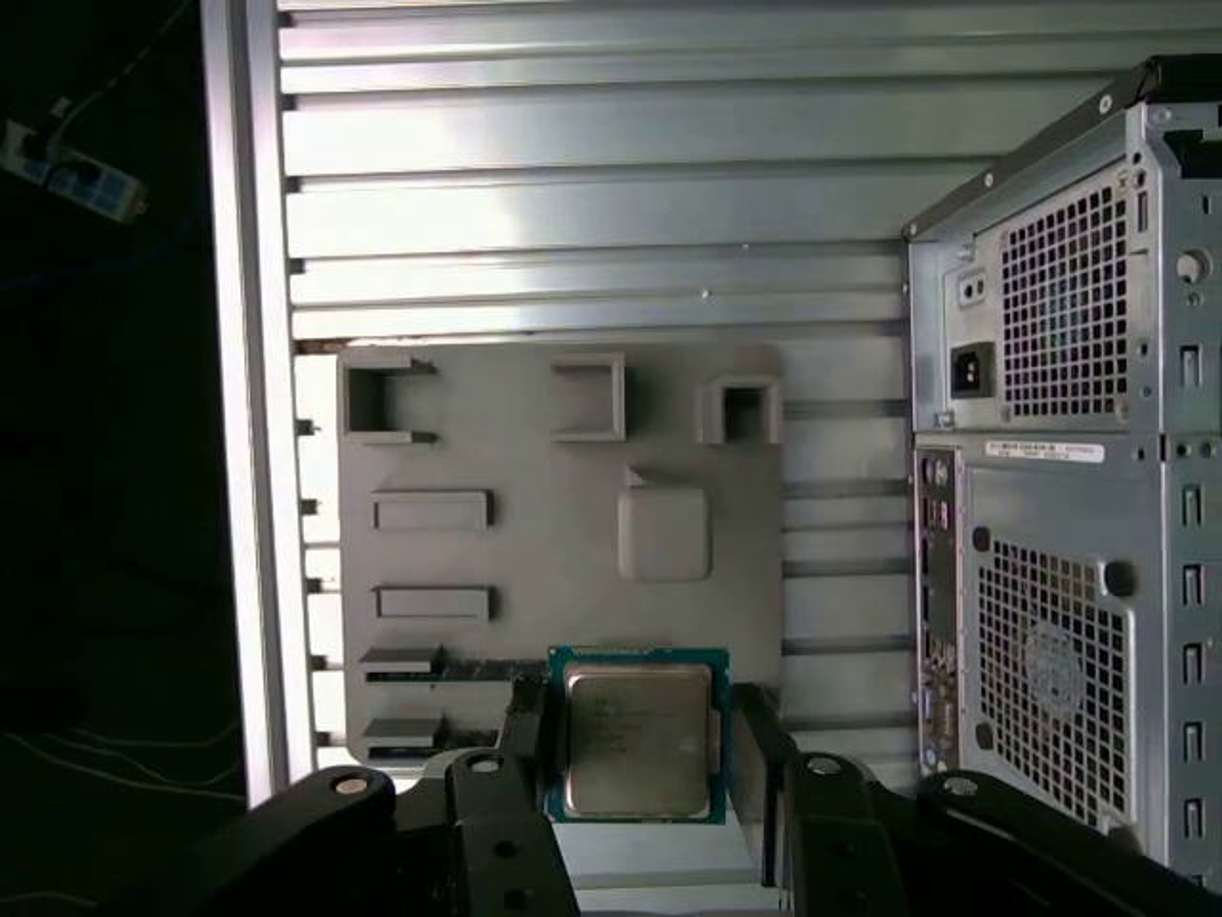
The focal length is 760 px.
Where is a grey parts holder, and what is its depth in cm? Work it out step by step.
Location: (566, 511)
Edges: (340, 555), (781, 548)
Span in pixels = √((781 − 340)² + (555 − 548)²) = 441 px
Actual span ≈ 21.8 cm
Depth = focal length × actual span / span in pixels = 760 × 21.8 / 441 = 37.6 cm
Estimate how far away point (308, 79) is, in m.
0.368
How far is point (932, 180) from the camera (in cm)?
36.8
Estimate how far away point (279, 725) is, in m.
0.388
